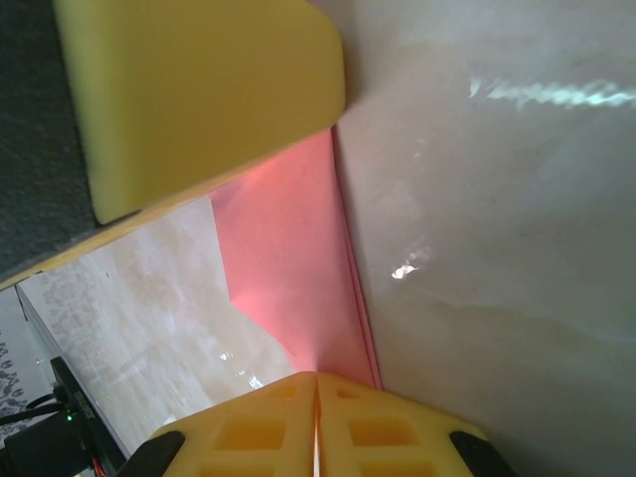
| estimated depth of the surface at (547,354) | 5 cm |
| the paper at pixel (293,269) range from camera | 9 cm |
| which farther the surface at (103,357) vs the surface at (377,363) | the surface at (103,357) |
